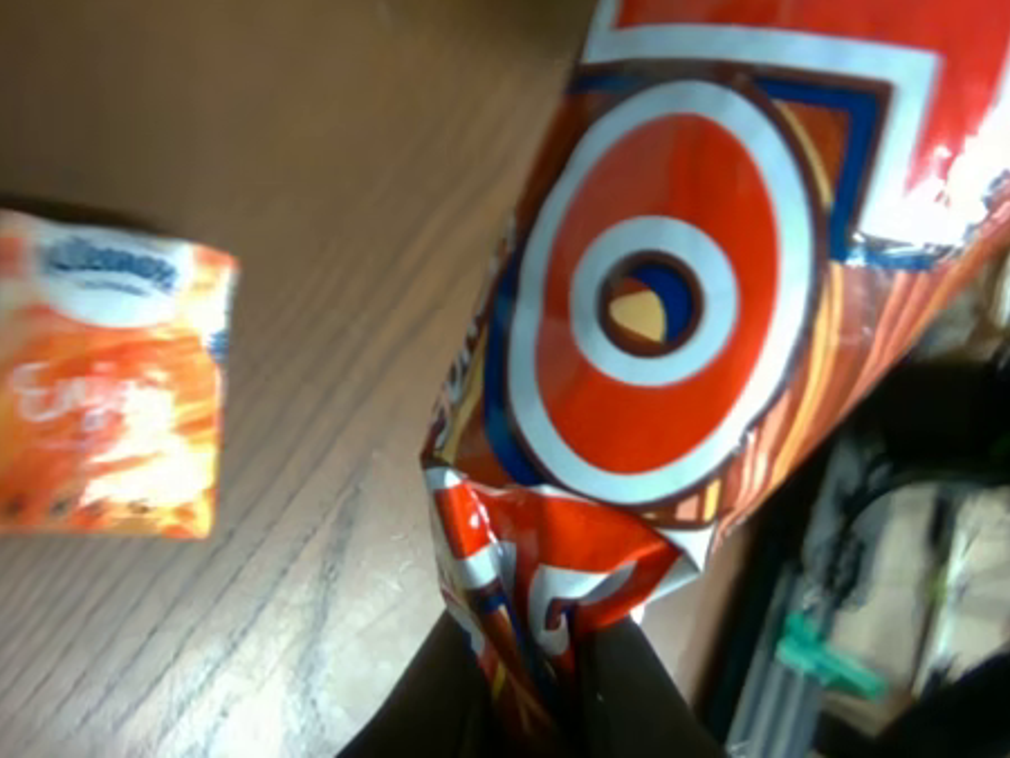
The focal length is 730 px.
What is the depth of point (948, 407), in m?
0.333
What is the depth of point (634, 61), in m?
0.068
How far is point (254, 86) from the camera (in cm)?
22.3
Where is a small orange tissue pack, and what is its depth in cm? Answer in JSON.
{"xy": [93, 377], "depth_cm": 16.3}
